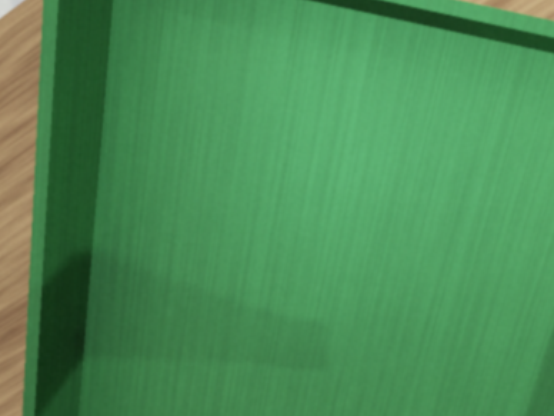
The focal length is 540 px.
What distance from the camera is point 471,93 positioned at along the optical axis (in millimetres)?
117

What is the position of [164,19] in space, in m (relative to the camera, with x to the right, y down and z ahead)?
(-0.024, -0.041, 0.123)

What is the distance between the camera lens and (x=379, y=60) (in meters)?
0.119

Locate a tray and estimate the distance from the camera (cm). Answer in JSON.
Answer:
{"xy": [383, 266], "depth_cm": 12.9}

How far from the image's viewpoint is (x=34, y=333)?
0.394ft

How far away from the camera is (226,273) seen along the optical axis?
13.5 cm

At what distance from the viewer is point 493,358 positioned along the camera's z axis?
13.0cm

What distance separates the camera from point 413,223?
4.94 inches

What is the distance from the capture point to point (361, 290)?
0.131m

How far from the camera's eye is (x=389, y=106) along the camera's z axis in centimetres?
12.0
